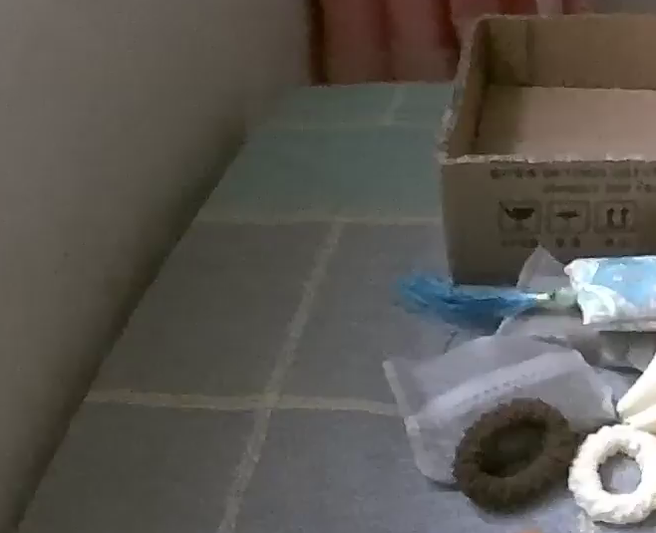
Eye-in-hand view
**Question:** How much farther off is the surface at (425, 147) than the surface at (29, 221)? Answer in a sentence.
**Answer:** How much farther the surface at (425, 147) is than the surface at (29, 221) from the camera: 172 mm.

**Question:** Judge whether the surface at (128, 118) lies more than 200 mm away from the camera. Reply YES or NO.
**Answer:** YES.

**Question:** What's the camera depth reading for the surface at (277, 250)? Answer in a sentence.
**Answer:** Looking through the camera, the surface at (277, 250) is about 453 mm away.

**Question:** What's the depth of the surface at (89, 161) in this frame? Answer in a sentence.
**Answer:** The camera sees the surface at (89, 161) at a depth of 410 mm.

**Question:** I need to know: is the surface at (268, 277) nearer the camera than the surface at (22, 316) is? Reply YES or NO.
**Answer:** NO.

